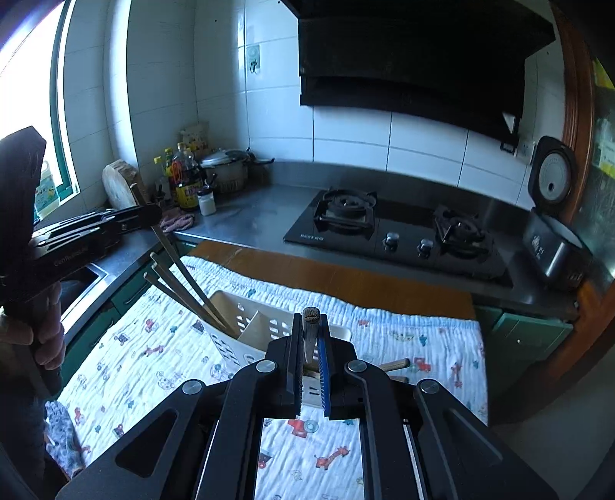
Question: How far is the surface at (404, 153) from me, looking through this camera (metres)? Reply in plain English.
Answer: Along the camera's viewing axis, the surface at (404, 153) is 0.856 metres out.

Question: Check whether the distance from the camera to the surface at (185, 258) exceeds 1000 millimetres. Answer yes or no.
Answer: No.

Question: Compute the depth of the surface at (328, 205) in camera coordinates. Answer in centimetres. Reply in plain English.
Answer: From the lens, the surface at (328, 205) is about 81.1 centimetres away.

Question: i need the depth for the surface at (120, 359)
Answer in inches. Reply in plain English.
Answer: Along the camera's viewing axis, the surface at (120, 359) is 13.8 inches out.

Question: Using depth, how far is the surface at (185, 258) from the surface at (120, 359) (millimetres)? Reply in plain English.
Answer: The segment joining the surface at (185, 258) and the surface at (120, 359) has a length of 350 millimetres.

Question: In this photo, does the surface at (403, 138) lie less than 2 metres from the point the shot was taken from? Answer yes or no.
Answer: Yes.

